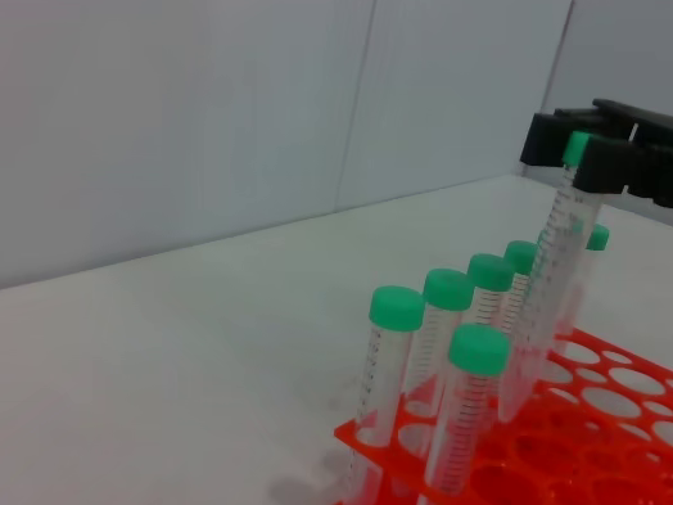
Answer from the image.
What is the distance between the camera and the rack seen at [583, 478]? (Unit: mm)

324 millimetres

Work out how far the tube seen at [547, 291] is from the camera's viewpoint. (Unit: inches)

13.1 inches

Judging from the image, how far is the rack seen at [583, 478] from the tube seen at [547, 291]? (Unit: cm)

7.8 centimetres

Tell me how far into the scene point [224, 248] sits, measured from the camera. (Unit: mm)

617 millimetres

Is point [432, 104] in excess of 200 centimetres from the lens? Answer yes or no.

no

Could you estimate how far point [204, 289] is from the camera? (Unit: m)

0.543 metres

